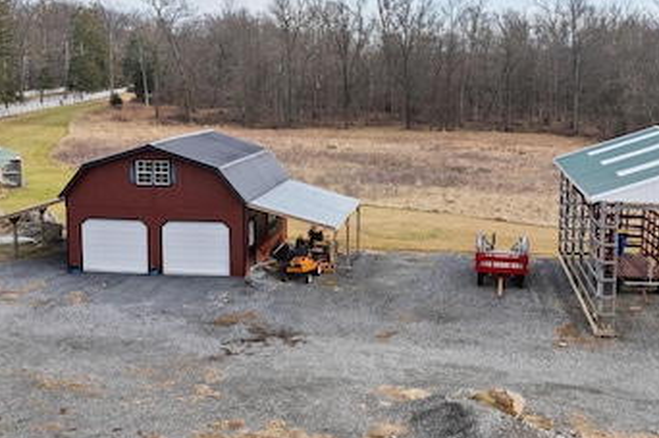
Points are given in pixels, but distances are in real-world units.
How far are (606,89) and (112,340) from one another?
57.4 meters

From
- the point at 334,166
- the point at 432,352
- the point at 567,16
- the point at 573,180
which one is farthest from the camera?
the point at 567,16

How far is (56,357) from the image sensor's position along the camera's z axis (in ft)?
53.7

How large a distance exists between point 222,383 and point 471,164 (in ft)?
118

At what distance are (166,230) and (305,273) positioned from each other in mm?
4125

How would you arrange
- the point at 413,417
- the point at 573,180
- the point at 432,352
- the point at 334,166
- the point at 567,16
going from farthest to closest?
the point at 567,16 → the point at 334,166 → the point at 573,180 → the point at 432,352 → the point at 413,417

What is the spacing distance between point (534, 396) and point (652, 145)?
11.2m

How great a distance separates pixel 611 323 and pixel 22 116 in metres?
62.7

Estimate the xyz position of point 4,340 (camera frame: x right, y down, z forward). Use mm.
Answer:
(-6689, 2486, 17486)

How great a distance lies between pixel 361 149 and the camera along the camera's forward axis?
56.4 meters

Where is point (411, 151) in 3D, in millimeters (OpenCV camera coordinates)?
(5929, -4872, 55714)

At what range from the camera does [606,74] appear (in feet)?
218

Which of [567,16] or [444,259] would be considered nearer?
[444,259]

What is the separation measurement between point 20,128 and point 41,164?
18421 millimetres

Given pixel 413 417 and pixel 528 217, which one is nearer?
pixel 413 417

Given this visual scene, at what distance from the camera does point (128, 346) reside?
17031 mm

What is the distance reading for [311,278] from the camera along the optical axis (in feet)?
71.5

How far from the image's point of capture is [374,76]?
7728 centimetres

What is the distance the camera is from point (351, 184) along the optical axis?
3821 cm

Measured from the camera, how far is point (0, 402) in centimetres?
1426

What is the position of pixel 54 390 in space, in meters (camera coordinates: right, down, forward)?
(-4.77, 2.98, 14.71)

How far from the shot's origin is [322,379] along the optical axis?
49.2ft

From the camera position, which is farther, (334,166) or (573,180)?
(334,166)
